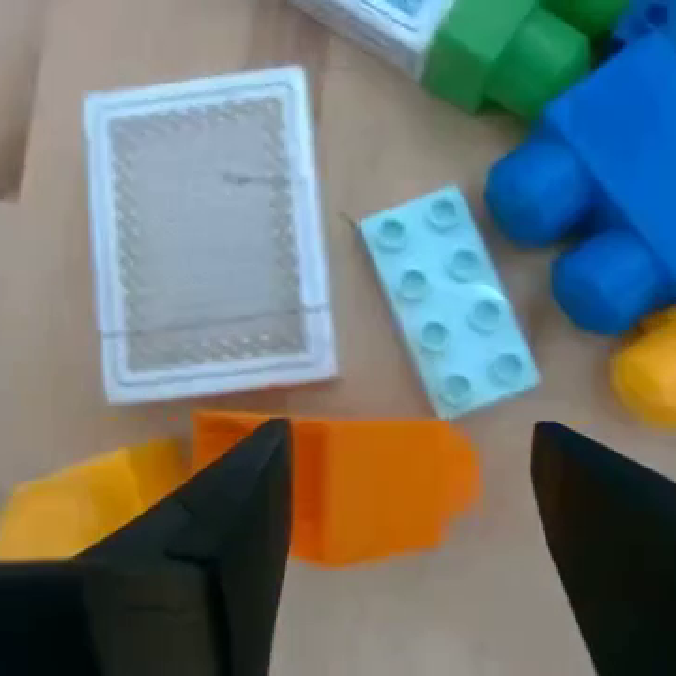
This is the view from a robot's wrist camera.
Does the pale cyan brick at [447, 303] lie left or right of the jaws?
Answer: Looks like right.
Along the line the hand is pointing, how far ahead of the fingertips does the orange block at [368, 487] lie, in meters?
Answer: 0.018 m from the fingertips.
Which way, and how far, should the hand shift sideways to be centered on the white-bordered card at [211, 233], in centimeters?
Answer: Just about 5.2 cm to the left.
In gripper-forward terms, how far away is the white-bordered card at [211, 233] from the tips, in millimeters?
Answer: About 73 mm.
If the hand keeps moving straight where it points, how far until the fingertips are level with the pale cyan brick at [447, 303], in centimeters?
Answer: About 6.9 cm.
